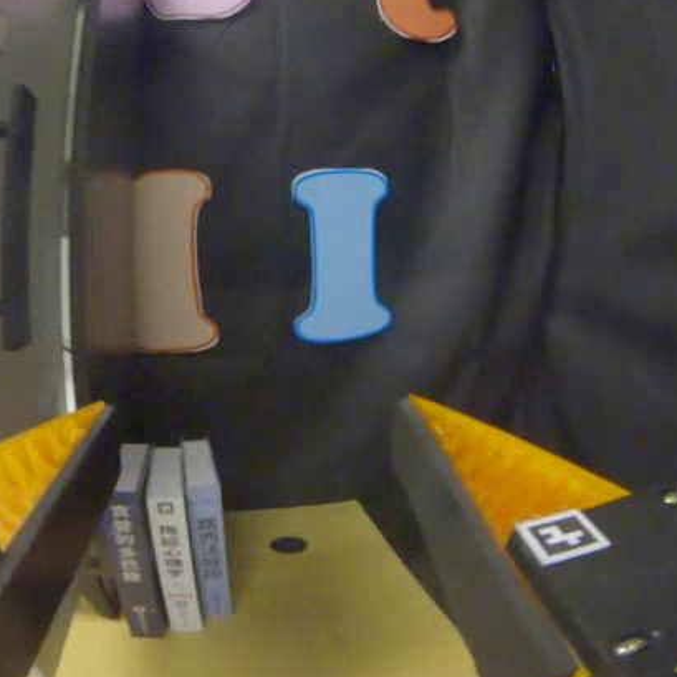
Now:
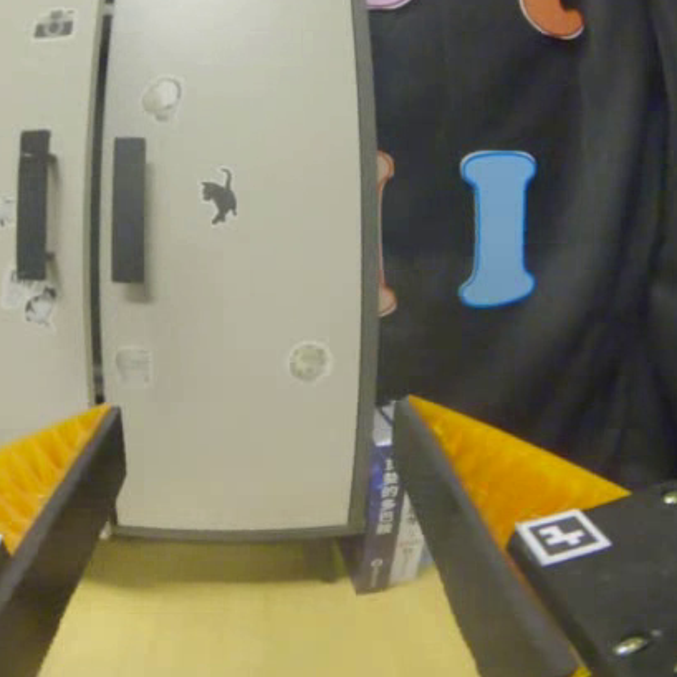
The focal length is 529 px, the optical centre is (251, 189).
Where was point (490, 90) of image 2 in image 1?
[334, 101]
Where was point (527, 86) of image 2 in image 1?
[381, 97]
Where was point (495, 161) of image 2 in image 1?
[336, 180]
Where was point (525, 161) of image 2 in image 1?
[374, 179]
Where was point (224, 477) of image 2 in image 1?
out of view
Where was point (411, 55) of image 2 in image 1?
[241, 66]
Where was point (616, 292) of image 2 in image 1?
[498, 326]
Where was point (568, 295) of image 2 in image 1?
[434, 329]
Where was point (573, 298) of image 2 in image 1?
[441, 333]
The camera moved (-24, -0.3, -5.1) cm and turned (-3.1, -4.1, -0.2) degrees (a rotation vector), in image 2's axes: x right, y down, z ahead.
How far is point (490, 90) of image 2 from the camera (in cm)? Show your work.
Same point in image 1: (334, 101)
Lens distortion: too large to triangulate
Estimated depth ~ 88.3 cm
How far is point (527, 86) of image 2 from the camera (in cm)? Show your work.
Same point in image 1: (381, 97)
Lens distortion: too large to triangulate
Estimated depth ~ 88.9 cm
